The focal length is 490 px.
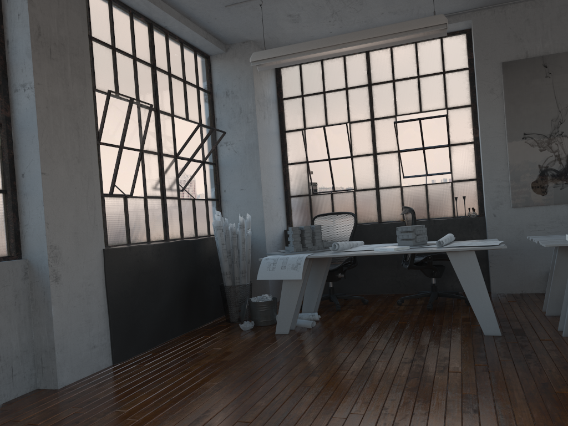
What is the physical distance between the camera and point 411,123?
5960 millimetres

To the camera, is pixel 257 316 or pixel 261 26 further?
pixel 261 26

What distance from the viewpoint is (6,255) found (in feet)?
10.8

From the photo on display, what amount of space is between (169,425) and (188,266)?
2483 millimetres

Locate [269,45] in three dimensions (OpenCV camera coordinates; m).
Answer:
(-0.19, -2.30, 6.26)

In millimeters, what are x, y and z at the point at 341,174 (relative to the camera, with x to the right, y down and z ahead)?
(775, -705, 6637)

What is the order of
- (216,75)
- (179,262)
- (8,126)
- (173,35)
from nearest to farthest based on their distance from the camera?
1. (8,126)
2. (179,262)
3. (173,35)
4. (216,75)

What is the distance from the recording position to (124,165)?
4.61 meters

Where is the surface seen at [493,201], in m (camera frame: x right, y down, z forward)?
(2.40, -0.29, 5.64)

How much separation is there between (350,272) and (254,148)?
200 cm

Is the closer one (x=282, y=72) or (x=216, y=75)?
(x=216, y=75)

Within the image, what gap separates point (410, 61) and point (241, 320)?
152 inches

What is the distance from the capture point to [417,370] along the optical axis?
3.12m

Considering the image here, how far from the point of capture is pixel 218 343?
426 cm

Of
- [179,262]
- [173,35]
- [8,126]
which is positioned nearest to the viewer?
[8,126]

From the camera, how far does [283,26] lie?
5672 mm

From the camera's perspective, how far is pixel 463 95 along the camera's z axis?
19.7 feet

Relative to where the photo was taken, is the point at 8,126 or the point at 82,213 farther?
the point at 82,213

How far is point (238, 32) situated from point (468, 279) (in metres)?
3.83

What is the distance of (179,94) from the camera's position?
18.1 ft

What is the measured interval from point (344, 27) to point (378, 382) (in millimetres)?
4387

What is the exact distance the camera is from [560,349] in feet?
11.0

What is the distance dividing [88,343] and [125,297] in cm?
51
